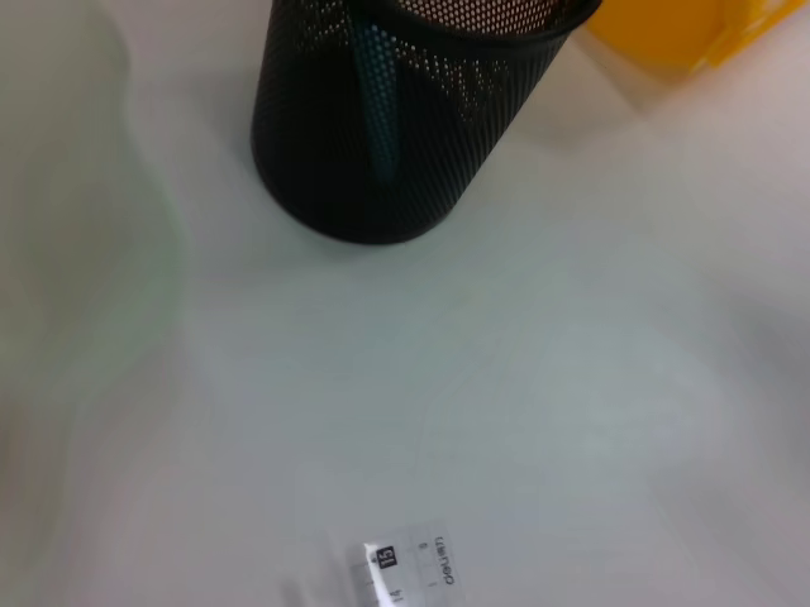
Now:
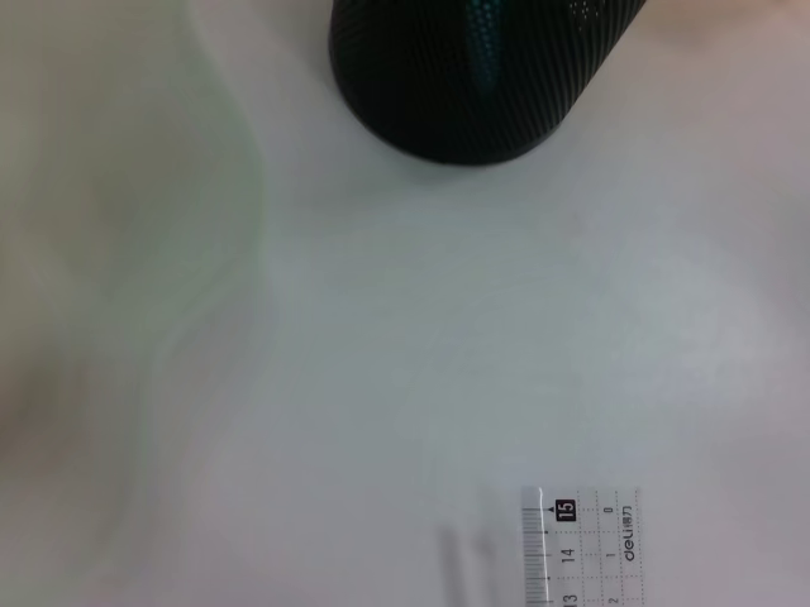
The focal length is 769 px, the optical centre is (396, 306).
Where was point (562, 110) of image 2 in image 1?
[452, 200]
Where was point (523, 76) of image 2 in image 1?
[416, 170]
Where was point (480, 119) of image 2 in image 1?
[380, 204]
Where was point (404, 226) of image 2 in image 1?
[311, 296]
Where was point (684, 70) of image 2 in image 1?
[560, 169]
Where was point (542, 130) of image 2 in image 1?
[435, 216]
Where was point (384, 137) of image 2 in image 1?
[295, 215]
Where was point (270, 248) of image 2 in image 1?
[185, 312]
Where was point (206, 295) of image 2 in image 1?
[123, 353]
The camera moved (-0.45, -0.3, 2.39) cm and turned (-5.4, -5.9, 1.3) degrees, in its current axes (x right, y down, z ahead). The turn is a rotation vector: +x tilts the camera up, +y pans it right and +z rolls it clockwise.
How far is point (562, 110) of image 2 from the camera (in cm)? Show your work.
In image 1: (452, 200)
Lens distortion: small
Without the rotation = (452, 200) rotated by (5.4, 5.9, -1.3) degrees = (531, 121)
Shift in x = 531 − 562 = -31 px
Pixels from centre = 531 − 396 = 135 px
Depth = (focal length × move right − pixels from centre × move ahead) ÷ shift = (769 × (-0.45) − 135 × 2.39) ÷ (-31) = (-346.05 − 322.65) ÷ (-31) = -668.7 ÷ (-31) = 21.6 cm
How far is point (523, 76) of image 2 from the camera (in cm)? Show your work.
In image 1: (416, 170)
Lens distortion: small
Without the rotation = (416, 170) rotated by (5.4, 5.9, -1.3) degrees = (493, 91)
Shift in x = 493 − 523 = -30 px
Pixels from centre = 493 − 396 = 97 px
Depth = (focal length × move right − pixels from centre × move ahead) ÷ shift = (769 × (-0.45) − 97 × 2.39) ÷ (-30) = (-346.05 − 231.83) ÷ (-30) = -577.88 ÷ (-30) = 19.3 cm
